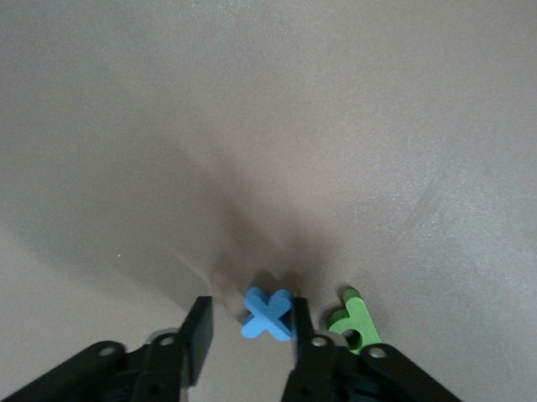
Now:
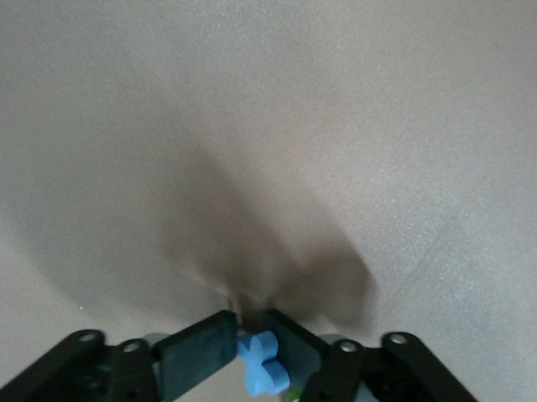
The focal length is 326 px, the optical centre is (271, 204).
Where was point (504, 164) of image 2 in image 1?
[509, 62]
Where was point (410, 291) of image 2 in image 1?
[431, 202]
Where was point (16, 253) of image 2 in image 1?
[55, 206]
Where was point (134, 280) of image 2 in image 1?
[167, 221]
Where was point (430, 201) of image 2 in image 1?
[441, 108]
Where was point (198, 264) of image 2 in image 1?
[226, 197]
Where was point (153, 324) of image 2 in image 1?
[188, 263]
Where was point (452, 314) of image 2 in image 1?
[473, 220]
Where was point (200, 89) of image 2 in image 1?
[214, 24]
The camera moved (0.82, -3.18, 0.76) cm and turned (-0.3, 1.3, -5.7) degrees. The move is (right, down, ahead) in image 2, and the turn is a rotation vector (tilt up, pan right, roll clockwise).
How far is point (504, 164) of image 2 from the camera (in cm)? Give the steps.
Match in image 1: (509, 62)
Lens distortion: small
Without the rotation = (509, 62) rotated by (0.3, -1.3, 5.7) degrees = (511, 86)
Shift in y = 86 - 164 = -78 px
Pixels from centre = 86 - 204 = -118 px
Depth = (focal length * move down - pixels from centre * move ahead) / shift = (326 * (-3.18) - (-118) * 0.76) / (-78) = (-1036.68 - (-89.68)) / (-78) = -947 / (-78) = 12.1 cm
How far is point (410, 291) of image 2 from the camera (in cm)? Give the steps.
Match in image 1: (431, 202)
Lens distortion: small
Without the rotation = (431, 202) rotated by (0.3, -1.3, 5.7) degrees = (421, 216)
Shift in y = 216 - 291 = -75 px
Pixels from centre = 216 - 204 = 12 px
Depth = (focal length * move down - pixels from centre * move ahead) / shift = (326 * (-3.18) - 12 * 0.76) / (-75) = (-1036.68 - 9.12) / (-75) = -1045.8 / (-75) = 13.9 cm
